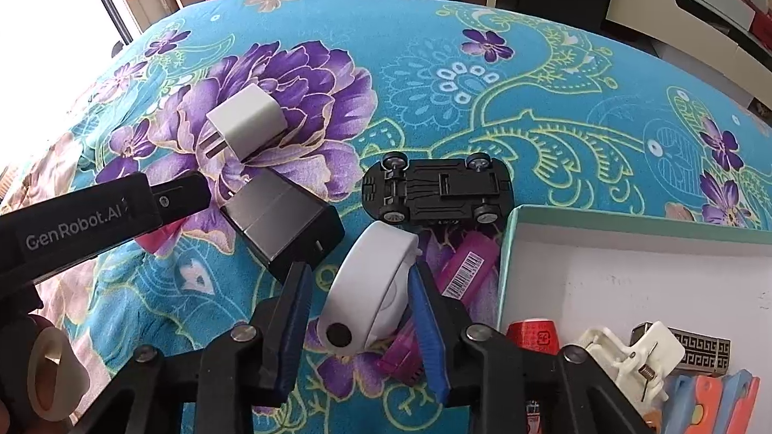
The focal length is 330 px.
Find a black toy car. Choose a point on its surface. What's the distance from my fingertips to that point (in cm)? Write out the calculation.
Where the fingertips would meet: at (359, 277), depth ≈ 12.9 cm
Black toy car: at (470, 189), depth ≈ 15.0 cm
Forward = object depth − fingertip depth = 15.0 − 12.9 = 2.1 cm
Right of the fingertips ≈ 5.3 cm
Down from the fingertips ≈ -3.5 cm
Total distance = √(forward² + right² + down²) = √(2.1² + 5.3² + (-3.5)²) = 6.7 cm
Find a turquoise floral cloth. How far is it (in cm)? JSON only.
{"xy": [590, 121], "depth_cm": 18.6}
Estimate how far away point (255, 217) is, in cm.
15.4
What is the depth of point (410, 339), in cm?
13.1
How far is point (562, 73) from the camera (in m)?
0.212
